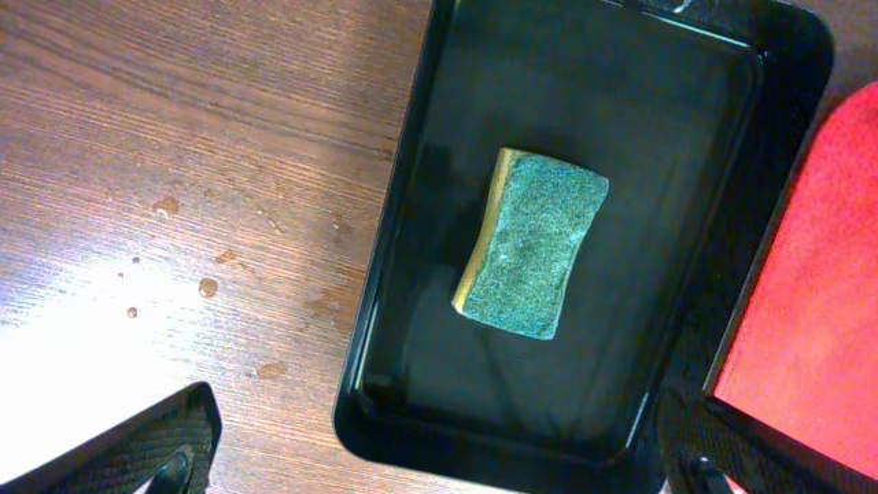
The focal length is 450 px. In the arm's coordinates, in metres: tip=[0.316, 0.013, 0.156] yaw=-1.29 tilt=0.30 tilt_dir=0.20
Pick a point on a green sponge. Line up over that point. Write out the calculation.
Green sponge: pixel (546, 194)
Where the gripper would land: (432, 261)
Offset right in the picture ≈ 0.058 m
Offset up in the picture ≈ 0.040 m
Picture right, in the arm's axes = (cos(yaw), sin(yaw)) = (cos(-1.29), sin(-1.29)) = (0.277, -0.961)
Picture up, in the arm's axes = (-sin(yaw), cos(yaw)) = (0.961, 0.277)
Move = offset right · picture right + offset up · picture up = 0.058 · (0.277, -0.961) + 0.040 · (0.961, 0.277) = (0.055, -0.045) m
Goal = tip + move = (0.316, 0.013) + (0.055, -0.045) = (0.371, -0.032) m
Distance to move = √(0.055² + (-0.045)²) = 0.071 m
Lined up before the move (within 0.02 m)? 0.071 ≥ 0.02, so no
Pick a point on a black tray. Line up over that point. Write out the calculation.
Black tray: pixel (660, 96)
Where the gripper would land: (432, 261)
Offset right in the picture ≈ 0.126 m
Offset up in the picture ≈ 0.095 m
Picture right, in the arm's axes = (cos(yaw), sin(yaw)) = (cos(-1.29), sin(-1.29)) = (0.277, -0.961)
Picture up, in the arm's axes = (-sin(yaw), cos(yaw)) = (0.961, 0.277)
Move = offset right · picture right + offset up · picture up = 0.126 · (0.277, -0.961) + 0.095 · (0.961, 0.277) = (0.126, -0.095) m
Goal = tip + move = (0.316, 0.013) + (0.126, -0.095) = (0.442, -0.082) m
Distance to move = √(0.126² + (-0.095)²) = 0.158 m
Lined up before the move (within 0.02 m)? 0.158 ≥ 0.02, so no
